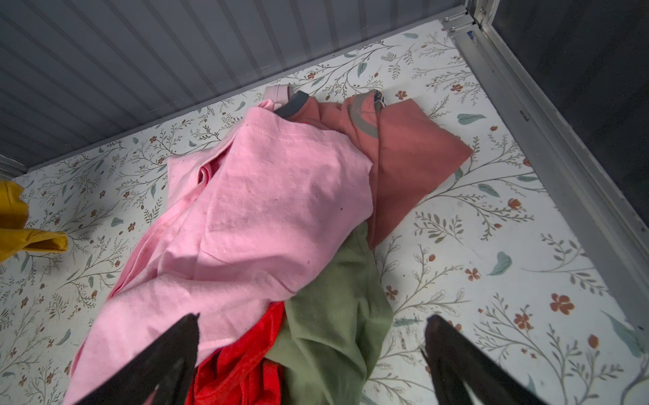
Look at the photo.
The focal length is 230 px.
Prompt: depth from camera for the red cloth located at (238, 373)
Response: 17.5cm

